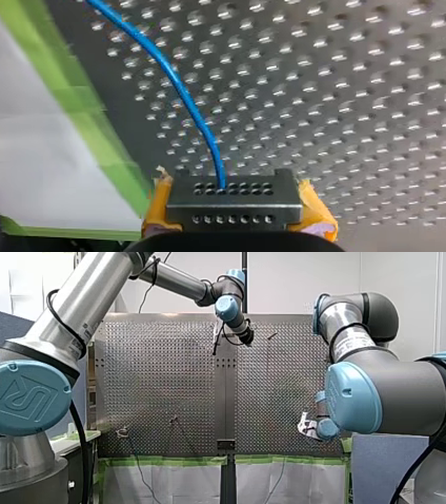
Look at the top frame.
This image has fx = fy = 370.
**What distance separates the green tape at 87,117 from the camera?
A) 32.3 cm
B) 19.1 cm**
A)

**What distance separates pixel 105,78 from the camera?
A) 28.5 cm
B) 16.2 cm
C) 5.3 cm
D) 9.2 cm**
A)

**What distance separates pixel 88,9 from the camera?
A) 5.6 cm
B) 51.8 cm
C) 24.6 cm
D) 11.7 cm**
C)

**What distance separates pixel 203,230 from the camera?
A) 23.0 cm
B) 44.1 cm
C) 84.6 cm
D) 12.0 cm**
D)

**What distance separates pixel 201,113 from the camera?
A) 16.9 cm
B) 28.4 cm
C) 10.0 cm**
B)

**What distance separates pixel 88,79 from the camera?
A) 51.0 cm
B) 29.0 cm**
B)

